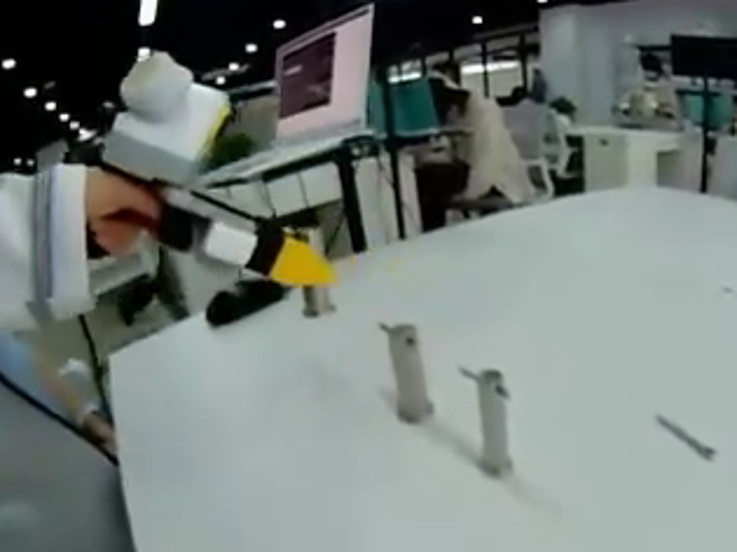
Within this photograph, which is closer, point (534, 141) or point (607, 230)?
point (607, 230)

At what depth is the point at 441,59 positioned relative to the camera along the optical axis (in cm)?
527.0

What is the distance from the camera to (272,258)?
0.309 meters

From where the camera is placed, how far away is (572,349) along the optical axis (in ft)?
1.244

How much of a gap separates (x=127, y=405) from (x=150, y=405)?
3.4cm

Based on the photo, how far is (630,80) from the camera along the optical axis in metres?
4.783

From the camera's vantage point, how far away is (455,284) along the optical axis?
0.571m

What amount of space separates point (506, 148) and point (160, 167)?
2.395 meters

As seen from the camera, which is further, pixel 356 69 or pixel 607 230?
pixel 356 69

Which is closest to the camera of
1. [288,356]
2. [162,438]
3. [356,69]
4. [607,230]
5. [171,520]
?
[171,520]

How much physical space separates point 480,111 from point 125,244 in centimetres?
236.1

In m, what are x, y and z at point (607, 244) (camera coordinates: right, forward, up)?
(0.332, 0.644, 0.055)

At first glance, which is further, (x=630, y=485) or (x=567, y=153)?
(x=567, y=153)

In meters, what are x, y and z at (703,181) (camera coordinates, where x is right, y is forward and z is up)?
(2.665, 3.391, 0.936)

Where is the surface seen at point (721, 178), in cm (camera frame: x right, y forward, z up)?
(81.7, 96.1, 28.3)

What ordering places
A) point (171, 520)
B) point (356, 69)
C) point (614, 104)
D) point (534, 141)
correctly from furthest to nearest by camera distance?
point (614, 104) → point (534, 141) → point (356, 69) → point (171, 520)

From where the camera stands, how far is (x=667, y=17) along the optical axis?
4397 millimetres

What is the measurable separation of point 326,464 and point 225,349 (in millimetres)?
255

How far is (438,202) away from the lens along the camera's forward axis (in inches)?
104.18

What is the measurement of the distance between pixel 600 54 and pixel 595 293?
586.4 centimetres

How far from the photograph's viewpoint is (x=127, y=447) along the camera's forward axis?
1.212 ft

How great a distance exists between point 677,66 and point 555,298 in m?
3.848

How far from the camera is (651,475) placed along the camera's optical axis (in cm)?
22.4
